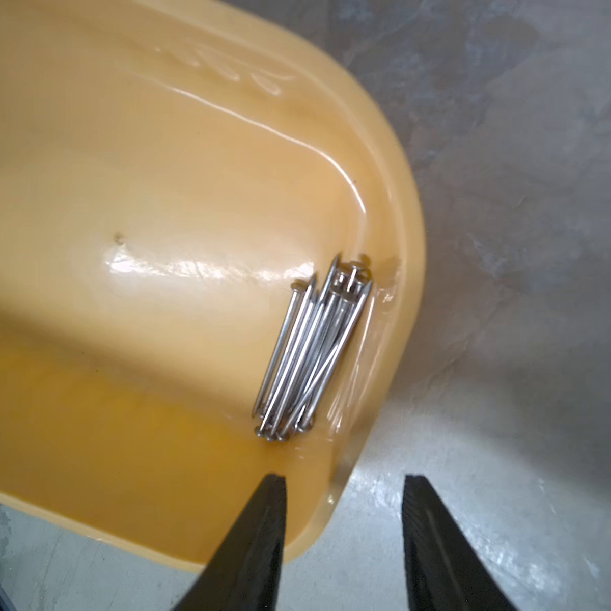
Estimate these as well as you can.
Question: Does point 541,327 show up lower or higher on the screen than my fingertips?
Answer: higher

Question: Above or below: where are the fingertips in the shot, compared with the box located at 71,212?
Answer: below

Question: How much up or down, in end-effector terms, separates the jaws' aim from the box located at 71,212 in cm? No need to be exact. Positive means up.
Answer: 5

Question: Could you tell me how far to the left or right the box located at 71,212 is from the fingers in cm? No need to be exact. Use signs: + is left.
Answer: 12

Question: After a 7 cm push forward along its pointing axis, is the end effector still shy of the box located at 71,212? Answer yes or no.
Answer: yes

